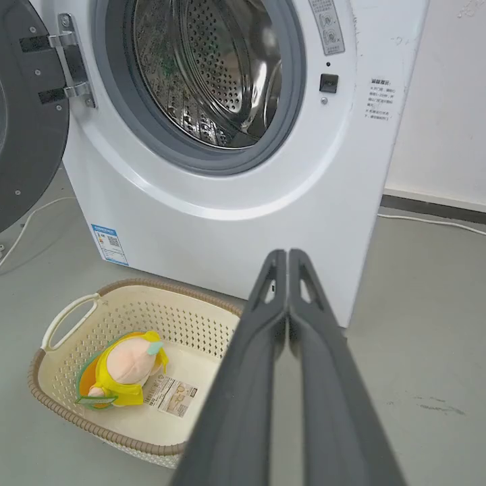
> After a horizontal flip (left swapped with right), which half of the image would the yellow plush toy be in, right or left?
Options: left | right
right
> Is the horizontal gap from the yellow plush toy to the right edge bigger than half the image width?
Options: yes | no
yes
